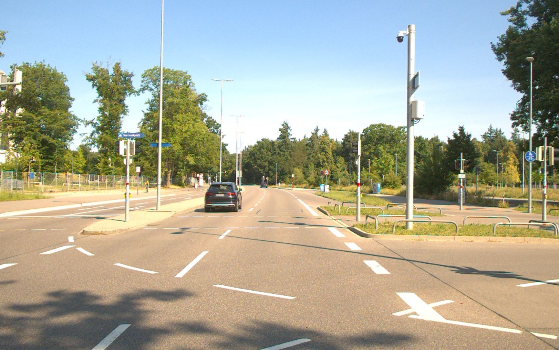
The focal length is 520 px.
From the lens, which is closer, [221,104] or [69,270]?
[69,270]

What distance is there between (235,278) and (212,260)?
2.09m

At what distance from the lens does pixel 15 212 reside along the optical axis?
27286 mm

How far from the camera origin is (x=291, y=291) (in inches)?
292

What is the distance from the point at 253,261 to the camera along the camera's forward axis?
1008 centimetres

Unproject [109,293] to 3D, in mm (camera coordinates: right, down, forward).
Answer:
(-2355, 1571, 7294)

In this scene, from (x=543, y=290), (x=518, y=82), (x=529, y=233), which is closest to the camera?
(x=543, y=290)

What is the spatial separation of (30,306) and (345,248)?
23.3 feet

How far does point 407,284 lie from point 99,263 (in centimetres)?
574

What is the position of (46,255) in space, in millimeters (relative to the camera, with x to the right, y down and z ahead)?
(-4916, 1619, 11115)

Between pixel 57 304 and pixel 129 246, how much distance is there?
6.25 metres

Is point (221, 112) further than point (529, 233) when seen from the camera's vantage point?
Yes

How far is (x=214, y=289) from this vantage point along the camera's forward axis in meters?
7.55

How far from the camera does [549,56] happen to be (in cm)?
3433

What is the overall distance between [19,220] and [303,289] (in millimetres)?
19432

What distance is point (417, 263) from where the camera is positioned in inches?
382

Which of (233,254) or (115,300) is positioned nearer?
(115,300)

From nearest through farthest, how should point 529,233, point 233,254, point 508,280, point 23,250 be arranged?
point 508,280, point 233,254, point 23,250, point 529,233

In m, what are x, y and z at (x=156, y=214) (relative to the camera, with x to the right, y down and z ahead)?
(-5.90, 1.81, 25.22)

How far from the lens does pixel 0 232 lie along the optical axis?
1727cm

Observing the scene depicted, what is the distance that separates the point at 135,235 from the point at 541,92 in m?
30.3

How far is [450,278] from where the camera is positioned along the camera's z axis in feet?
27.1

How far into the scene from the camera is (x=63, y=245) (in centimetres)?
1303
